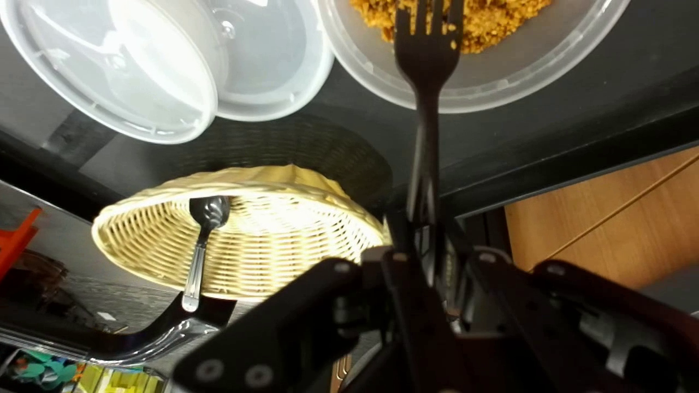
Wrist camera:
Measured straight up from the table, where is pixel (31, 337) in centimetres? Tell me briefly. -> It's 11.1 centimeters up.
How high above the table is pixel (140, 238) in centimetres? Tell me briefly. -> It's 3.5 centimeters up.
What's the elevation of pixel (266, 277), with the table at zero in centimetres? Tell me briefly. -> It's 4.3 centimeters up.
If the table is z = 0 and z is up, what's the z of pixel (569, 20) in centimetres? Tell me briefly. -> Its height is 2.6 centimeters.
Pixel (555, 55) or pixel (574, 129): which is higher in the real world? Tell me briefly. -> It's pixel (555, 55).
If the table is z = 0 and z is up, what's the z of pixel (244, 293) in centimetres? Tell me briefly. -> Its height is 5.5 centimeters.
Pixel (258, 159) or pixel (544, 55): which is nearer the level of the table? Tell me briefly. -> It's pixel (258, 159).
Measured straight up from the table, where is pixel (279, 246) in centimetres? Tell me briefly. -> It's 2.0 centimeters up.
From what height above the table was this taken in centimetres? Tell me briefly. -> It's 20.3 centimeters up.
